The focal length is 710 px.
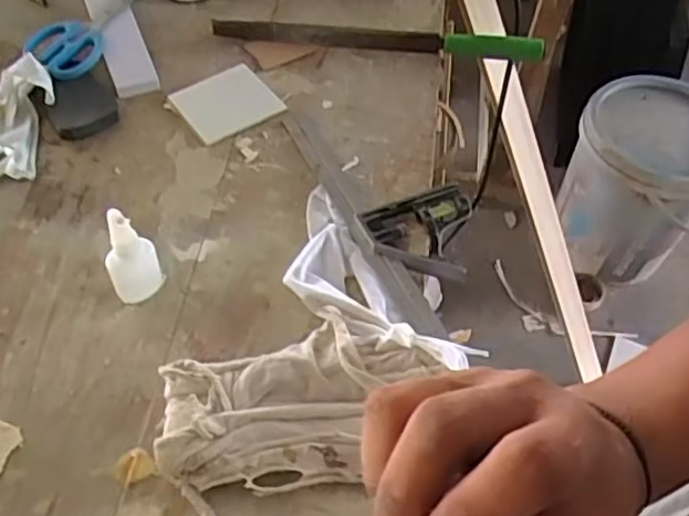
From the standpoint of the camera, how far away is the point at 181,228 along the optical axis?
0.644 metres

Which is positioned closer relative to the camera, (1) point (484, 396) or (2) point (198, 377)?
(1) point (484, 396)

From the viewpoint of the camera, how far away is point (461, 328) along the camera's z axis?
5.068 feet

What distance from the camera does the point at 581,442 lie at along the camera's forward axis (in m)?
0.211

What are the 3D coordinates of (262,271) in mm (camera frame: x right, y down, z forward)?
(-71, 11, 616)

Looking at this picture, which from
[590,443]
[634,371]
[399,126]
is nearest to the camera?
[590,443]

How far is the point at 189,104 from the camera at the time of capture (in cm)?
72.8

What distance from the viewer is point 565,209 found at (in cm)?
159.2

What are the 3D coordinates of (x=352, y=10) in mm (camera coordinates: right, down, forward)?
(9, -293, 843)

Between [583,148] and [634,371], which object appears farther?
[583,148]

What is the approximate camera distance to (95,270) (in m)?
0.609

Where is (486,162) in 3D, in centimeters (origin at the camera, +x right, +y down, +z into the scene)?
(32.8, -22.1, 165.9)

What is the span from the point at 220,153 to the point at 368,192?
0.494 ft

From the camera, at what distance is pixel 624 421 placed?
0.288 meters

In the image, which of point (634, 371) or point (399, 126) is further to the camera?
point (399, 126)

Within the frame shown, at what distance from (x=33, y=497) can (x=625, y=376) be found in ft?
1.320

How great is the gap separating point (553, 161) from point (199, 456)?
5.177ft

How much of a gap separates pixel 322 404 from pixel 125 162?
33.6cm

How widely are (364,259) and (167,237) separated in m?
0.178

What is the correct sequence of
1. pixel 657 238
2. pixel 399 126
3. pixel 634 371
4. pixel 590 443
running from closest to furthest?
pixel 590 443, pixel 634 371, pixel 399 126, pixel 657 238

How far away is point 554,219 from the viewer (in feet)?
3.989

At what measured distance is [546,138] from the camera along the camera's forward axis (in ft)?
5.836

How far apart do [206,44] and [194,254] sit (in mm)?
297
